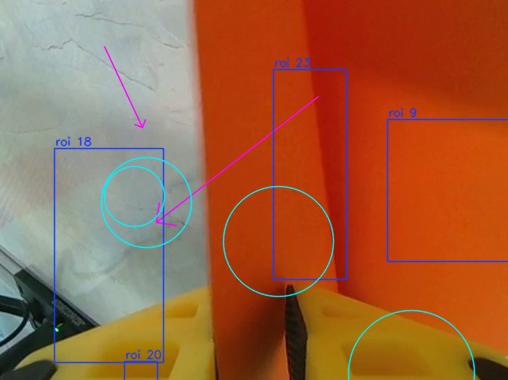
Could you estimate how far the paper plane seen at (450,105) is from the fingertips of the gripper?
Approx. 66mm
